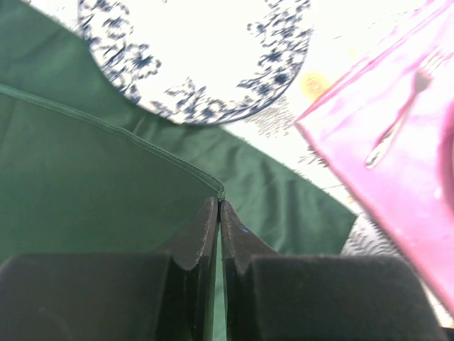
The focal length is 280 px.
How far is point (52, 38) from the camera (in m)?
0.26
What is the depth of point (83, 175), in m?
0.25
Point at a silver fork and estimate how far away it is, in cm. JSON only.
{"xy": [435, 60], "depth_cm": 31.3}
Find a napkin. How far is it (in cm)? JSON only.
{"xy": [407, 192], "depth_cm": 30.7}
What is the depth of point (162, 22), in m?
0.27
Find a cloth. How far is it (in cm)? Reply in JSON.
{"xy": [46, 63], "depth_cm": 25.5}
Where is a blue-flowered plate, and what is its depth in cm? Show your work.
Position in the image: (197, 62)
Endpoints: (96, 62), (302, 62)
Apparent size = 302 − 96 = 206 px
Actual size ≈ 19.2 cm
Distance = focal length × actual size / apparent size = 280 × 19.2 / 206 = 26.1 cm
